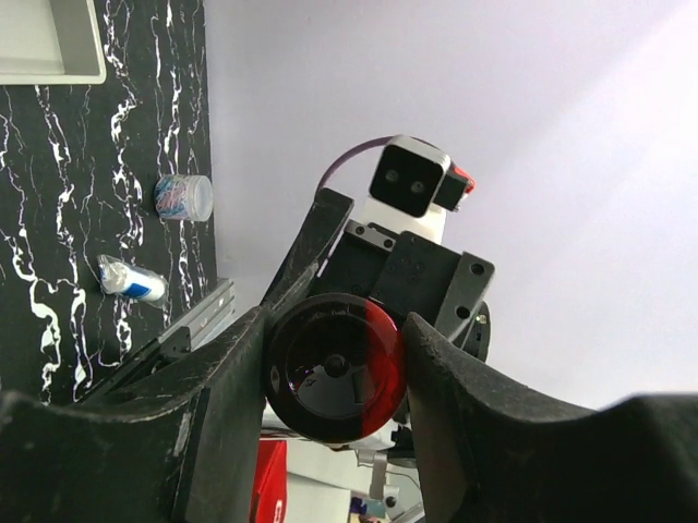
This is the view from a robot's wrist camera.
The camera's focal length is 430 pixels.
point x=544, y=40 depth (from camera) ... 24.5 inches
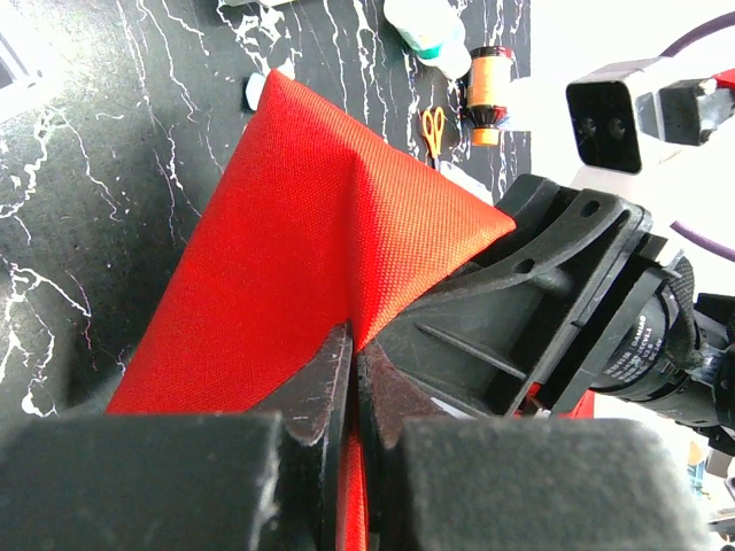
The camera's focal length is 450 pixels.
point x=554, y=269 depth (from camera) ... 6.7 inches
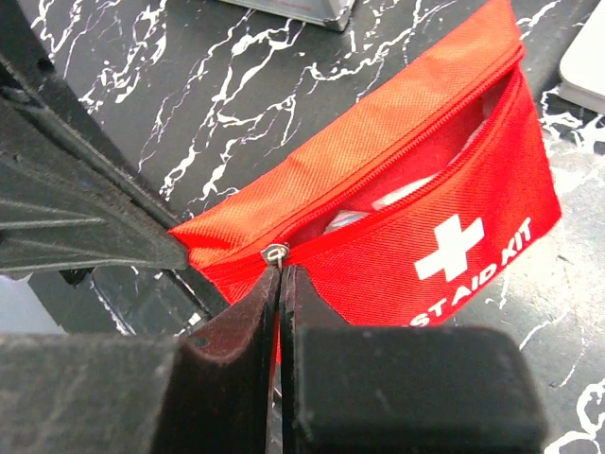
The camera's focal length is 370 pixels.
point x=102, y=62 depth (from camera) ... 14.5 inches
